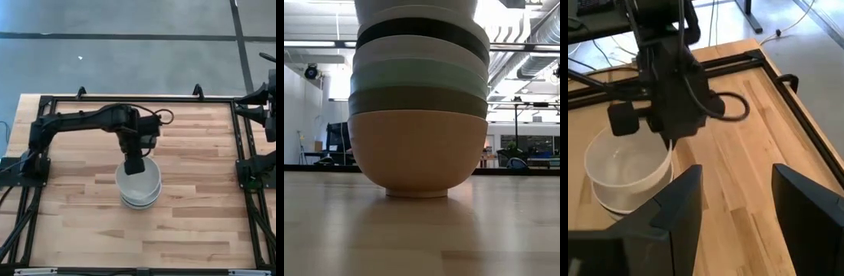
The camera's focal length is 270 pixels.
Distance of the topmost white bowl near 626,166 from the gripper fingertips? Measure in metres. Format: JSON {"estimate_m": 0.445}
